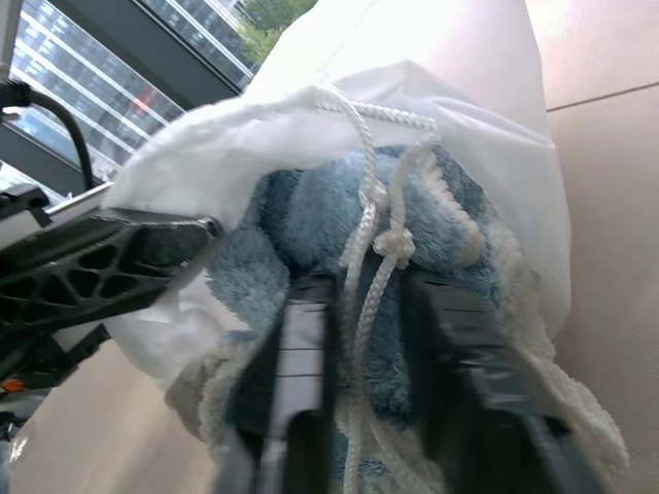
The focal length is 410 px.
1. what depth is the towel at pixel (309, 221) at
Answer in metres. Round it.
About 0.10 metres.
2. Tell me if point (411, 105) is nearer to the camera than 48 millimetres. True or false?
False.
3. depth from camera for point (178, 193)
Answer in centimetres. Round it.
About 11 centimetres.
